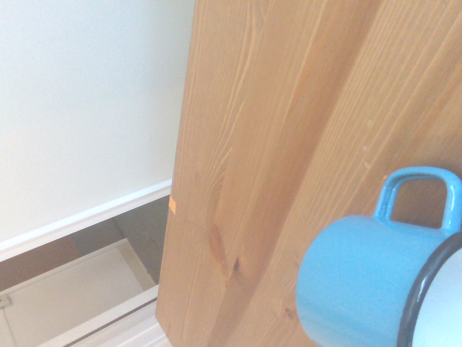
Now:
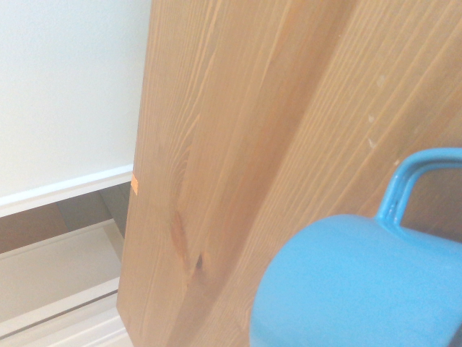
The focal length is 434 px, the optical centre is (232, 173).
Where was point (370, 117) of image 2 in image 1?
[364, 147]
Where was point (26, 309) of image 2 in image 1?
[49, 334]
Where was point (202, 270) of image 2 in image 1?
[239, 271]
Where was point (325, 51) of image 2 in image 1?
[329, 103]
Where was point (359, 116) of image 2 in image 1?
[357, 147]
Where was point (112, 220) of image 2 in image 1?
[126, 240]
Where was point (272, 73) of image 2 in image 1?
[291, 117]
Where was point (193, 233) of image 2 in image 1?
[229, 242]
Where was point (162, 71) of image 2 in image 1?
[197, 114]
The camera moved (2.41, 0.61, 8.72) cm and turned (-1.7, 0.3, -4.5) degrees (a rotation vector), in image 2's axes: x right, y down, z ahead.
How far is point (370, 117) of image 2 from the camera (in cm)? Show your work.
Match in image 1: (364, 147)
Lens distortion: small
With the camera's turn undone = (364, 147) rotated by (1.7, -0.3, 4.5) degrees = (364, 144)
Parallax in y = 144 - 117 = 27 px
Pixels from centre = 144 - 173 = -29 px
Depth = (focal length * move down - pixels from centre * move ahead) / parallax = (434 * 0.61 - (-29) * 8.72) / 27 = (264.74 - (-252.88)) / 27 = 517.62 / 27 = 19.2 cm
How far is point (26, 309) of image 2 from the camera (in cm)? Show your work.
Match in image 1: (49, 334)
Lens distortion: small
With the camera's turn undone = (49, 334) rotated by (1.7, -0.3, 4.5) degrees = (37, 305)
Parallax in x = 37 - 26 = 11 px
Pixels from centre = 37 - 232 = -195 px
Depth = (focal length * move right - pixels from centre * move ahead) / parallax = (434 * 2.41 - (-195) * 8.72) / 11 = (1045.94 - (-1700.4)) / 11 = 2746.34 / 11 = 249.7 cm
